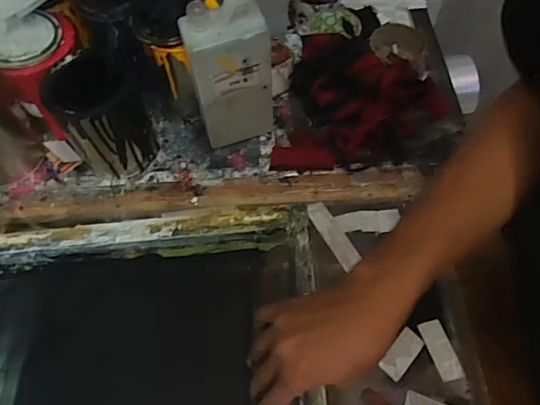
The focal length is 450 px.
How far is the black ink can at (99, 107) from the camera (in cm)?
59.2
